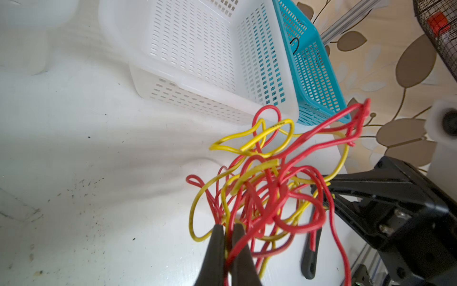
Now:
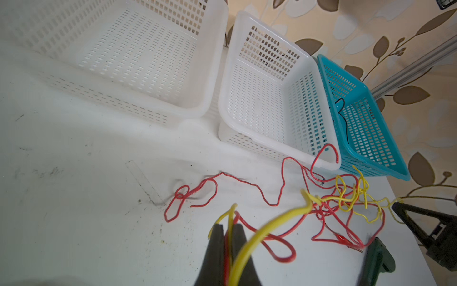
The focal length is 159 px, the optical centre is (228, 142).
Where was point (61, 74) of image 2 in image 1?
out of view
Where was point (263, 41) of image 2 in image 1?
out of view
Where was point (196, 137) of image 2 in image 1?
[96, 94]
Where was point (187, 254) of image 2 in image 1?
[99, 274]
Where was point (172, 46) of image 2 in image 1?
out of view
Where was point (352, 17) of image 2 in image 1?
out of view
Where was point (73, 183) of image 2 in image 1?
out of view
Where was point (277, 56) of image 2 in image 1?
out of view
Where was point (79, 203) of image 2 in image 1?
out of view
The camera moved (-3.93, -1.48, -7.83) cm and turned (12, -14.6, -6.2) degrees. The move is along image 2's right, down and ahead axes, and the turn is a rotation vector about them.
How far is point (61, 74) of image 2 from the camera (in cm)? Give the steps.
Match in image 1: out of view, so can't triangulate
Estimated depth ≈ 16.5 cm
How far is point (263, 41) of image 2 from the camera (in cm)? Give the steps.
Match in image 1: out of view, so can't triangulate
Estimated depth ≈ 44.2 cm
